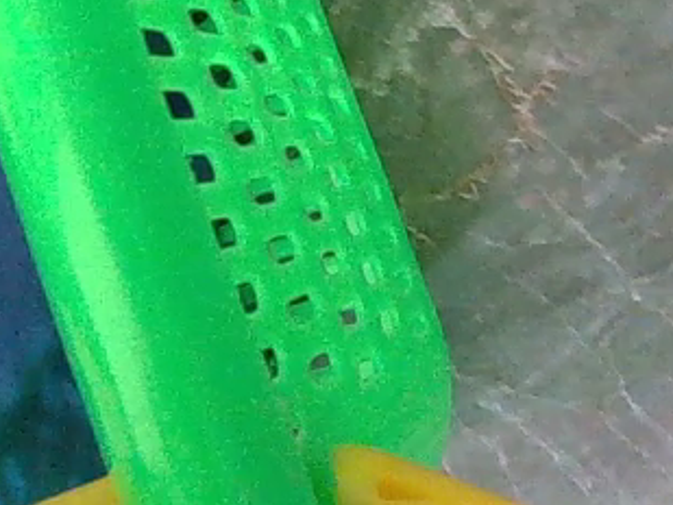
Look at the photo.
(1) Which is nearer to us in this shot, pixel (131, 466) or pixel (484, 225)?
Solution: pixel (131, 466)
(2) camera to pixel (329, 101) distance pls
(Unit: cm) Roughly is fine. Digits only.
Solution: 13
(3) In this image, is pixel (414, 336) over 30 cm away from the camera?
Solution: no
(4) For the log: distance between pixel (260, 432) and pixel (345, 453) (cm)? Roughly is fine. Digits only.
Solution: 3
